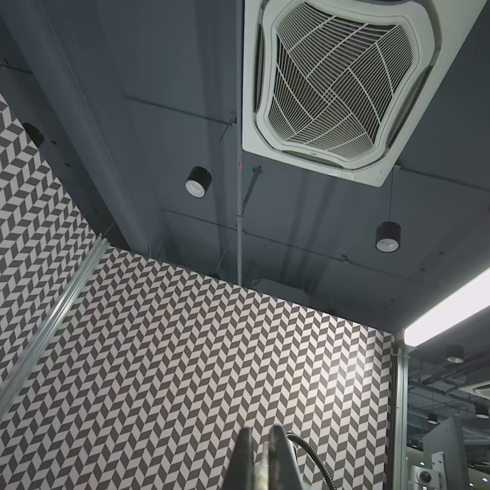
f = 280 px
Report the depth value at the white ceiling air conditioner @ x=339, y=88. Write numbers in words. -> One thousand one hundred thirty-two millimetres.
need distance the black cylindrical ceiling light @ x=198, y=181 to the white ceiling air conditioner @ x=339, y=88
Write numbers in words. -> Nine hundred ninety-nine millimetres.
